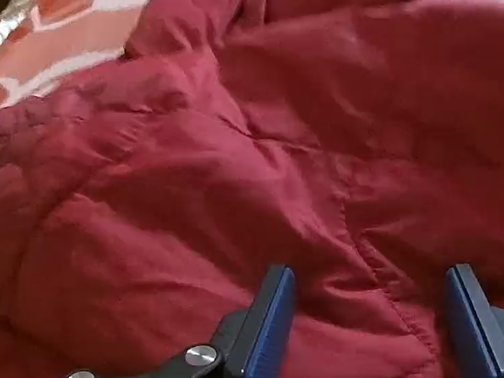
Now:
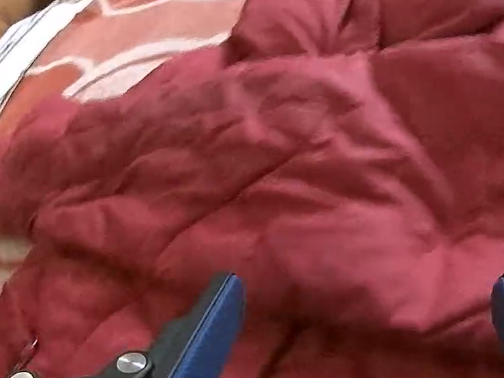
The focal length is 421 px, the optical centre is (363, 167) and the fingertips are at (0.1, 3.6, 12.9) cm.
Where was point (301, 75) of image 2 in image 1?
[168, 79]
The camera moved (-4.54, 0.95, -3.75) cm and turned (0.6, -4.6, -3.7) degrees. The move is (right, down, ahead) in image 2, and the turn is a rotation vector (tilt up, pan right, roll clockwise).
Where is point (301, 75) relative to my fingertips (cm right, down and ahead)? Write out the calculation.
In image 1: (168, 79)
Lens distortion: too large to triangulate
Estimated depth ~ 22.8 cm
Right of the camera = (x - centre x) * depth / focal length = (301 - 363) * 22.8 / 421 = -3.4 cm
Down from the camera = (y - centre y) * depth / focal length = (75 - 167) * 22.8 / 421 = -5.0 cm
From the fingertips = (right, down, depth) - fingertips = (-3.4, -5.0, 22.8) - (0.1, 3.6, 12.9) = (-3.5, -8.6, 9.9) cm
Between the fingers? no
